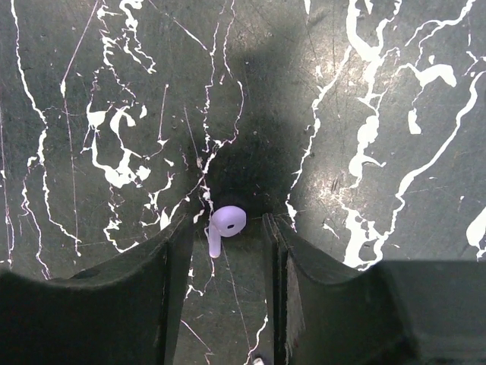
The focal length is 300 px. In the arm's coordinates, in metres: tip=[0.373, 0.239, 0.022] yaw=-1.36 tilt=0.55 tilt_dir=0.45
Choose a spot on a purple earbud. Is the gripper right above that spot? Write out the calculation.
Purple earbud: pixel (228, 220)
Going straight down, the gripper lands at: (227, 219)
Offset right in the image ≈ 0.001 m
Offset up in the image ≈ 0.000 m
Image right, in the arm's axes = (cos(yaw), sin(yaw)) = (cos(-1.36), sin(-1.36)) = (0.209, -0.978)
Image up, in the arm's axes = (-sin(yaw), cos(yaw)) = (0.978, 0.209)
Move = offset right · image right + offset up · image up = 0.001 · (0.209, -0.978) + 0.000 · (0.978, 0.209) = (0.000, -0.001) m
Target = tip + move = (0.373, 0.239) + (0.000, -0.001) = (0.373, 0.238) m
Distance to move = √(0.000² + (-0.001)²) = 0.001 m
Lined up (within 0.02 m)? 0.001 < 0.02, so yes
